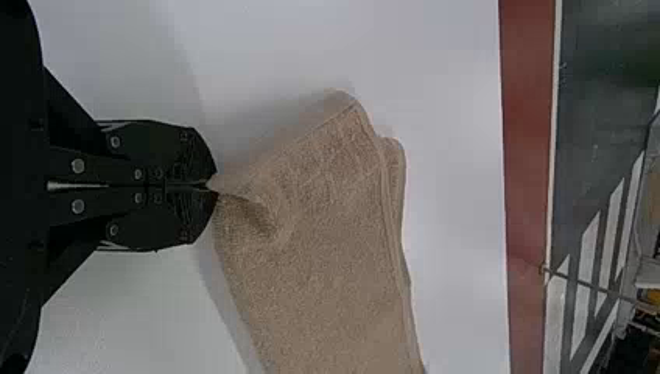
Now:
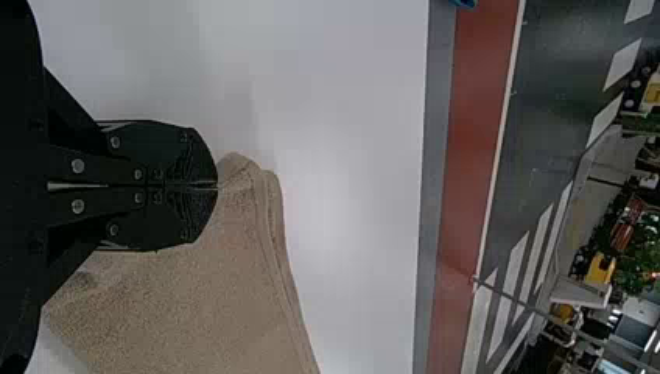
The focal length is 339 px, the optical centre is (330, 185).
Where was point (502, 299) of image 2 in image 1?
[579, 289]
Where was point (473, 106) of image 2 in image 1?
[521, 86]
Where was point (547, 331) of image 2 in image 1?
[637, 321]
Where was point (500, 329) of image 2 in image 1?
[581, 322]
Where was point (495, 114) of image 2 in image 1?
[546, 91]
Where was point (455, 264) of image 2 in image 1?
[522, 255]
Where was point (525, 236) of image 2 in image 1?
[596, 217]
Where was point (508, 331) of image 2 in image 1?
[590, 323]
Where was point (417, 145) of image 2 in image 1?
[499, 122]
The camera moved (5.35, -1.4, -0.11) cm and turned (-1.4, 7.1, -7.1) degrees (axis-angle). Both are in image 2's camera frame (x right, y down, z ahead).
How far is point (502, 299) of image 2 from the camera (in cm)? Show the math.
Match in image 1: (579, 289)
Lens distortion: small
Without the rotation = (579, 289) rotated by (1.4, -7.1, 7.1) degrees = (505, 298)
Shift in x = 505 − 502 = 3 px, too small to triangulate
Depth ≈ 441.9 cm
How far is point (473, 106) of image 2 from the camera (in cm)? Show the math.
Match in image 1: (521, 86)
Lens distortion: small
Without the rotation = (521, 86) rotated by (1.4, -7.1, 7.1) degrees = (480, 104)
Shift in x = 480 − 473 = 7 px, too small to triangulate
Depth ≈ 229.2 cm
